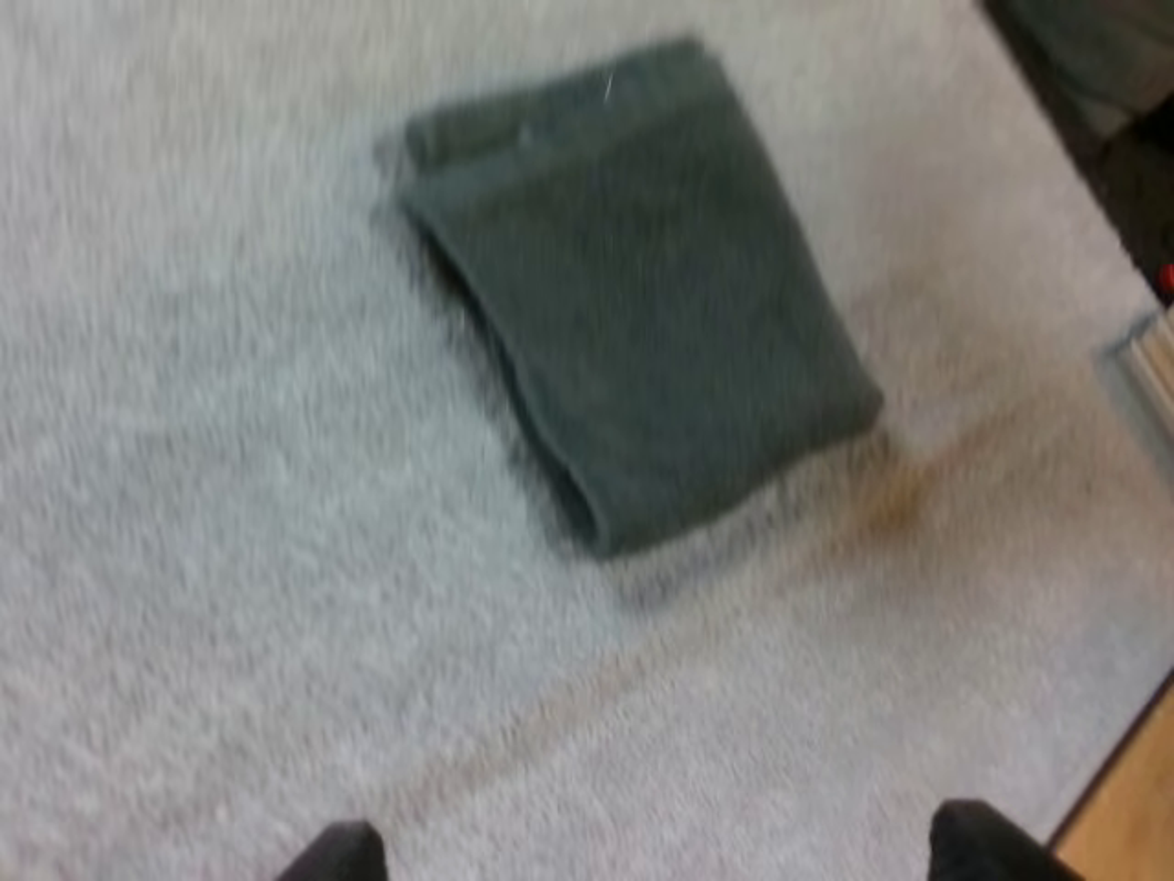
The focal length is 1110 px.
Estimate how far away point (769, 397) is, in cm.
38.2
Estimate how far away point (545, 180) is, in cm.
35.7
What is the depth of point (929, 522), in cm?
40.7
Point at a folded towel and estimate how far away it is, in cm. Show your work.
Position in the image: (642, 296)
Endpoints: (534, 86), (752, 489)
Apparent span = sqrt((752 - 534)**2 + (489 - 86)**2) = 458 px
Physical span ~ 15.0 cm
Depth = focal length * physical span / apparent span = 1110 * 15.0 / 458 = 36.4 cm
